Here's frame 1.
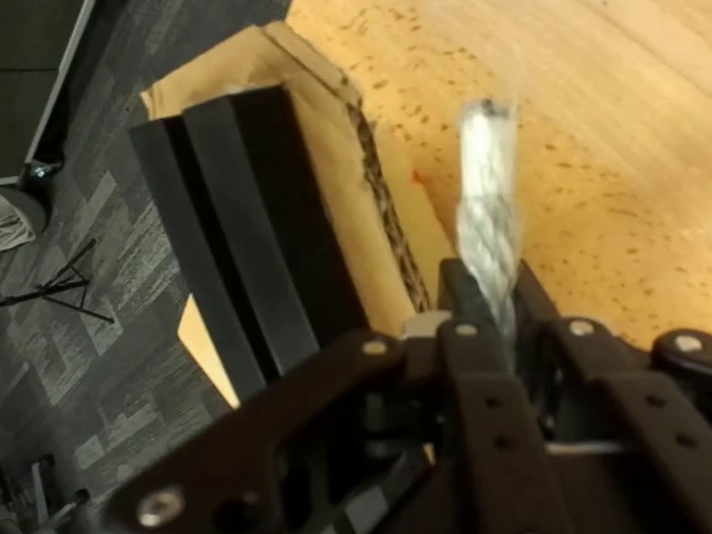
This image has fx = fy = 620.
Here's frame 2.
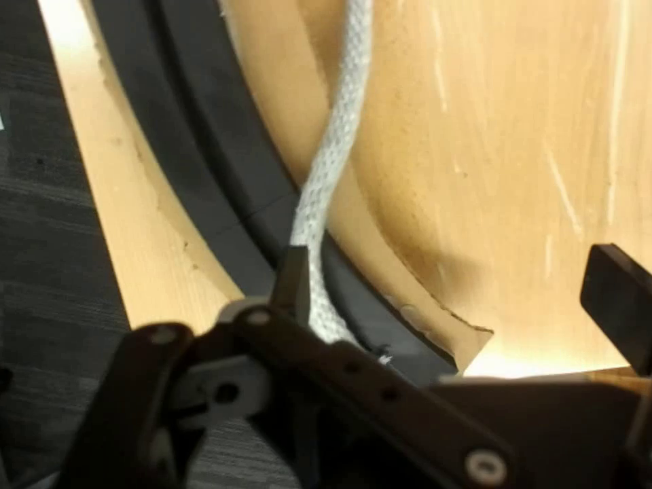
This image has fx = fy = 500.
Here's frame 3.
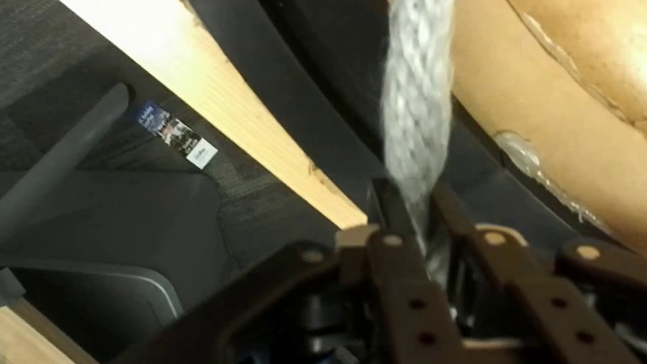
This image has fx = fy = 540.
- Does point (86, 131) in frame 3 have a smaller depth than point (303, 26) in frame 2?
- No.
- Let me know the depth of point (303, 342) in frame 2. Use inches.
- 4.0 inches.
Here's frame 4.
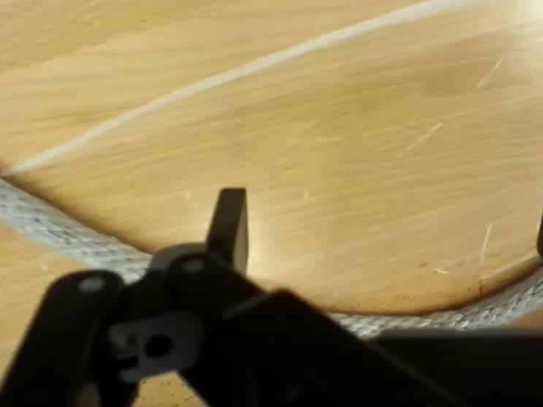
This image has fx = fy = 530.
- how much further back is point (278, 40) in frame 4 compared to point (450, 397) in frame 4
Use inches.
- 6.5 inches.
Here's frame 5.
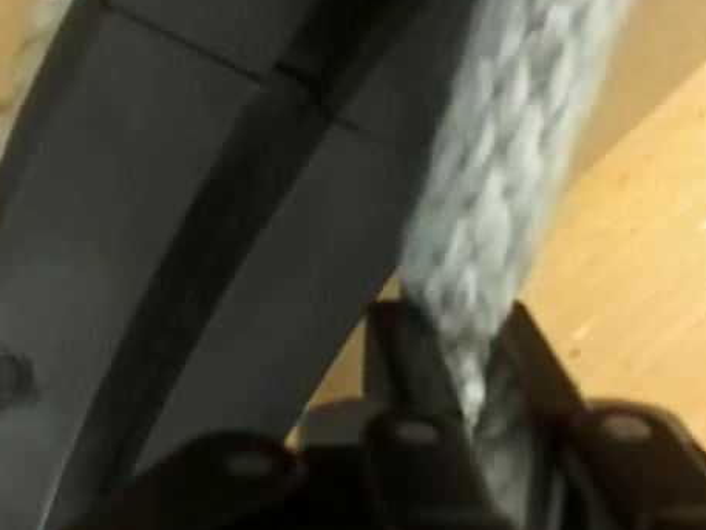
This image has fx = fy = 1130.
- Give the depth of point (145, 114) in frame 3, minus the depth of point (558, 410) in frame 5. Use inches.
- 45.6 inches.
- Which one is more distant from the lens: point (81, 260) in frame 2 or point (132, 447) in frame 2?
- Point (81, 260) in frame 2.
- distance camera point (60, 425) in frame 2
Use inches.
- 60.8 inches.
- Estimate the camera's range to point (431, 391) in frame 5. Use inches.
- 5.5 inches.
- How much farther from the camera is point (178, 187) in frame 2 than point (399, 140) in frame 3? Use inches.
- 6.6 inches.
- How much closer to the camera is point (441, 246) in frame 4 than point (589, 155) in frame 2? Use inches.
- 2.9 inches.
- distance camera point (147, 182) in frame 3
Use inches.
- 53.3 inches.
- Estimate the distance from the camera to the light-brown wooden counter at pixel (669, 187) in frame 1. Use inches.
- 7.6 inches.
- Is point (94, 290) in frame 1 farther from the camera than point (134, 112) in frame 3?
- Yes.
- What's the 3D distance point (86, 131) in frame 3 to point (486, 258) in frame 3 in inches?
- 46.7 inches.
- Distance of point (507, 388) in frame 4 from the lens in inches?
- 3.2 inches.
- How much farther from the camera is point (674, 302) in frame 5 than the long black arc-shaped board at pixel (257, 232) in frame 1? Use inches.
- 5.7 inches.
